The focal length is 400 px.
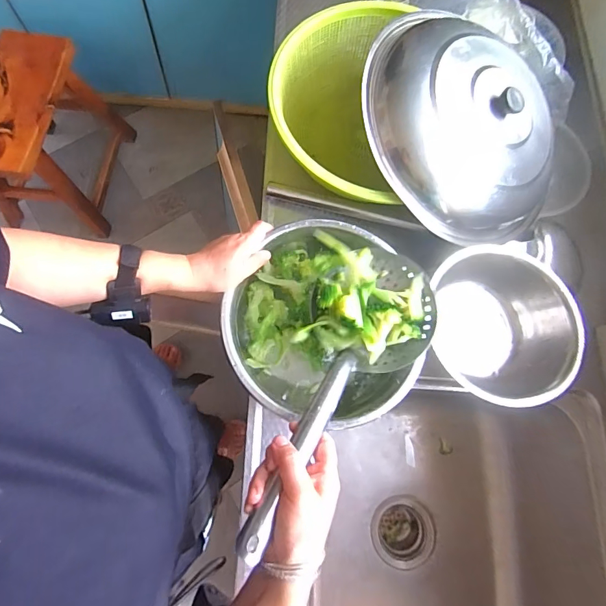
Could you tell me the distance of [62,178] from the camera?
1092 mm

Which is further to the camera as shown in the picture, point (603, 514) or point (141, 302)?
point (603, 514)

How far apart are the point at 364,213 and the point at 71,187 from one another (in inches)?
38.13

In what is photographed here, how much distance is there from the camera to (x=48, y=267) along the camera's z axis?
37.5 cm

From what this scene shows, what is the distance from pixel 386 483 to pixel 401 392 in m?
0.356

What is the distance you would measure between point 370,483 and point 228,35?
1.190m

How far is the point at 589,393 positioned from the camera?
65.3 centimetres

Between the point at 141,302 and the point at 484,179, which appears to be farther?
the point at 484,179

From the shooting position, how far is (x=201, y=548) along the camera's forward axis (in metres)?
0.538

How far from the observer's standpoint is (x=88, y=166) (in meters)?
1.334

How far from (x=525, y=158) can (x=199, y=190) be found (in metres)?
1.131

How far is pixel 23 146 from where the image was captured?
35.19 inches

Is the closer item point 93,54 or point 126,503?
point 126,503

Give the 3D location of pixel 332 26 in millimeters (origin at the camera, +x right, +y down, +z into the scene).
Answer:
(44, -445, 604)

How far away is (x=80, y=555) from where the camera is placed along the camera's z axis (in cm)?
22.1

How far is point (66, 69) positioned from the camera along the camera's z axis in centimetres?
96.7

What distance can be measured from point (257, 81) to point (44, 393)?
4.259 feet

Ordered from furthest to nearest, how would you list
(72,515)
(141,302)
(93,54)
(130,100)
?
(130,100)
(93,54)
(141,302)
(72,515)

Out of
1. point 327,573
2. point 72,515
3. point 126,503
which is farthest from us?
point 327,573

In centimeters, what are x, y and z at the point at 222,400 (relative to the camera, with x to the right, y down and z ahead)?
(-24.4, 27.0, 120.1)

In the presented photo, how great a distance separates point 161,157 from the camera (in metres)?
1.399

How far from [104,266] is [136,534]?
0.264m

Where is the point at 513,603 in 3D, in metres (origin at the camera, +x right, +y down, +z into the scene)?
(0.323, 0.465, 0.759)
